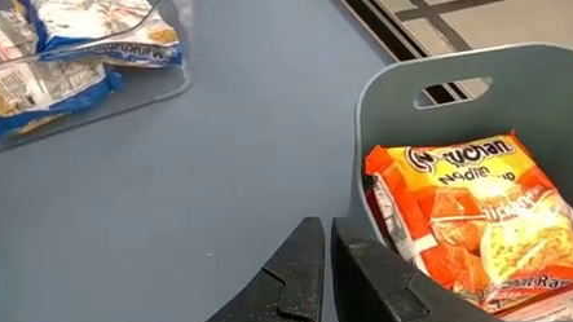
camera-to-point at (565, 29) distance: 194.2 centimeters.
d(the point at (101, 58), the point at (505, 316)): 34.7 centimeters.
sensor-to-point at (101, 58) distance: 34.8 centimeters.
